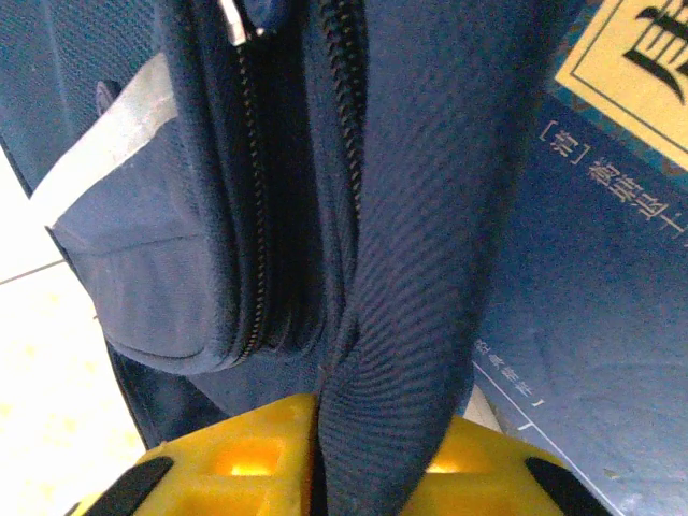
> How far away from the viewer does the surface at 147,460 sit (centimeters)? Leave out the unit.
6.3
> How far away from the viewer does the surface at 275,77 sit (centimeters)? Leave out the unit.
8.6
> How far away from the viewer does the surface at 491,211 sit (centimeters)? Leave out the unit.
5.2
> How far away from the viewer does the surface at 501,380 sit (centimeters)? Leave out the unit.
12.3
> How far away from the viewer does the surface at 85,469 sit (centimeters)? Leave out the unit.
66.2
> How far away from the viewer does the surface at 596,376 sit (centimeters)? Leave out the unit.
10.0
